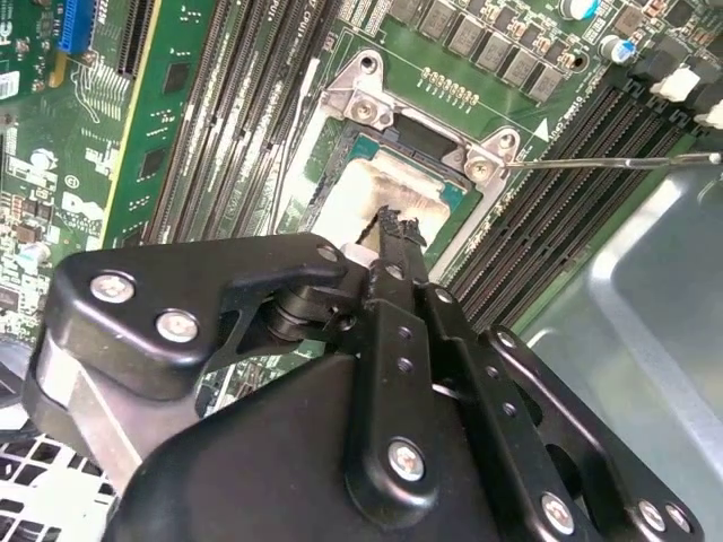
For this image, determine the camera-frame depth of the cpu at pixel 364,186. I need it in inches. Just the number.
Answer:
6.4
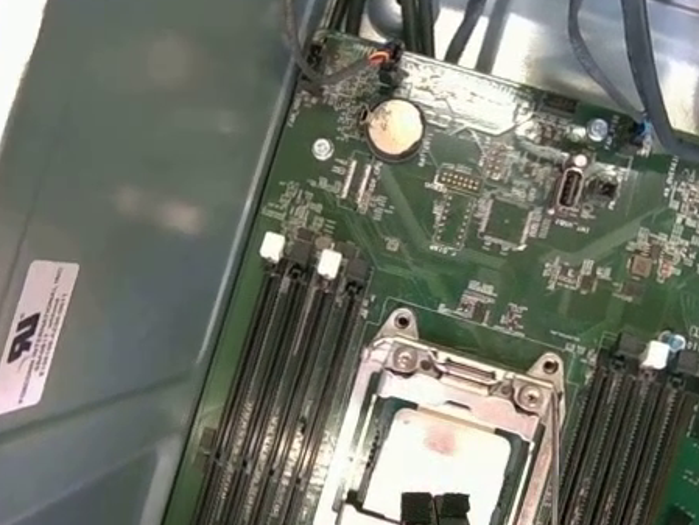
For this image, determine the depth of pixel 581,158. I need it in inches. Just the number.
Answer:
8.3
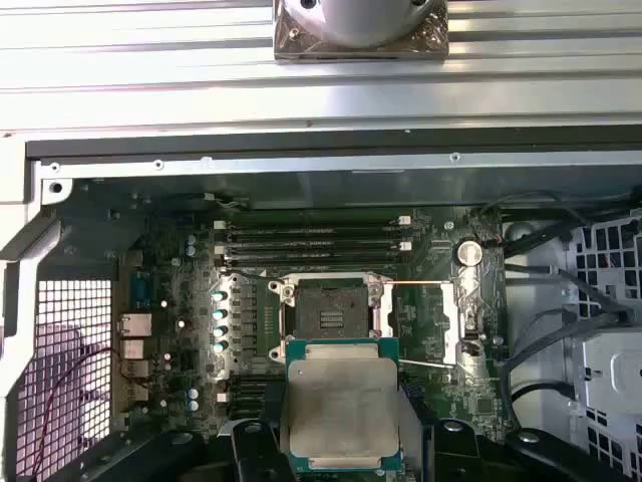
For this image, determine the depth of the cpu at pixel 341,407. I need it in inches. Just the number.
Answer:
6.2
